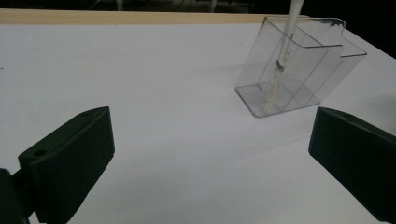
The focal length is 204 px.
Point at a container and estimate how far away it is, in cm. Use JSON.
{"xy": [299, 70], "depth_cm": 21.0}
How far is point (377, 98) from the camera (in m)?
0.344
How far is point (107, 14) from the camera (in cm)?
40.3
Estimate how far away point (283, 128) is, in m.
0.255
